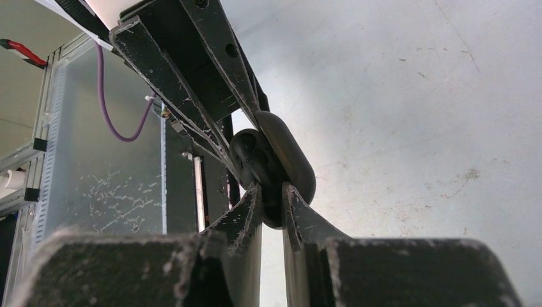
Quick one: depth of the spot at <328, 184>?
Looking through the camera, the spot at <328, 184> is about 13.0 inches away.
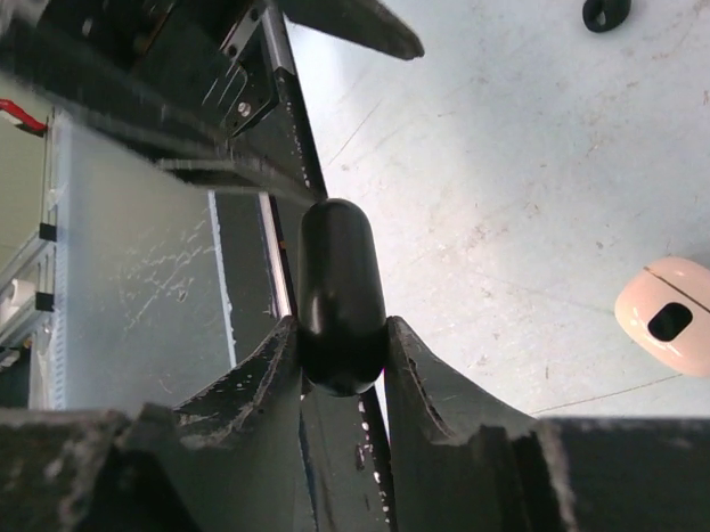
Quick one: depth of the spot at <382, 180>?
Looking through the camera, the spot at <382, 180> is about 14.8 inches away.
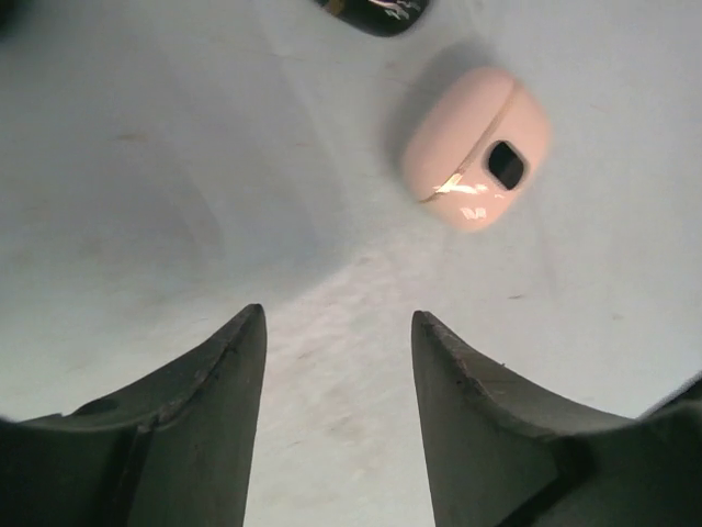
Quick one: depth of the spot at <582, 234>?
Looking through the camera, the spot at <582, 234> is about 8.3 inches away.
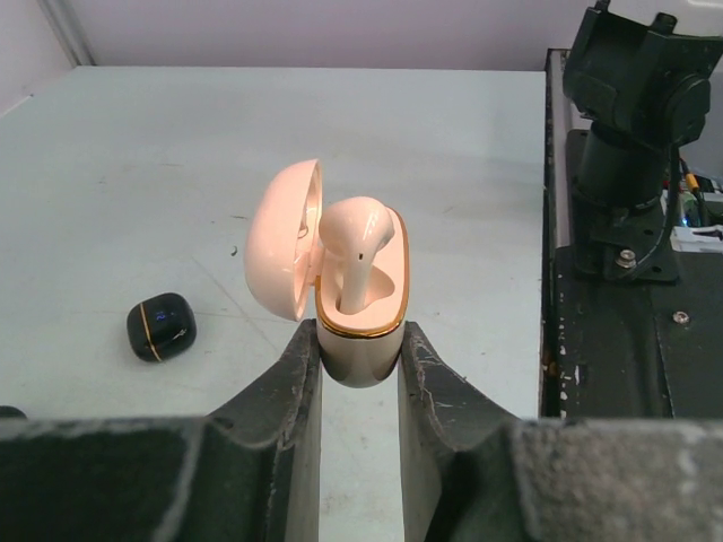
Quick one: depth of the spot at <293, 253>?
Looking through the camera, the spot at <293, 253> is about 4.1 inches away.
